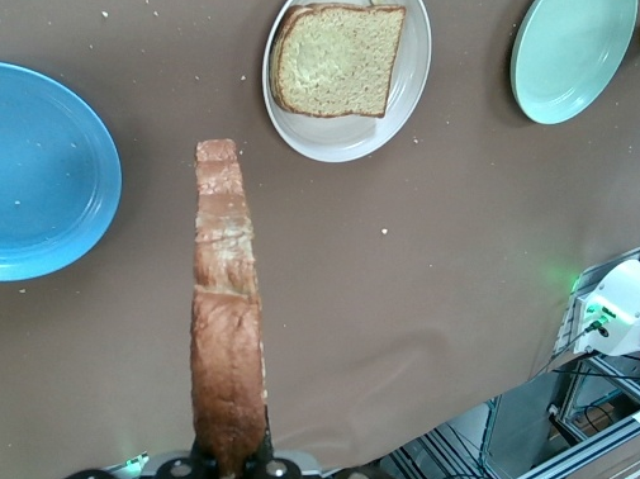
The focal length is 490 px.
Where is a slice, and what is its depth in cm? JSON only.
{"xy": [335, 50], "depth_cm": 48.2}
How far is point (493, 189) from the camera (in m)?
0.705
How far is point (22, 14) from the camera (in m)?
0.384
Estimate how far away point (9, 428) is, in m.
0.563
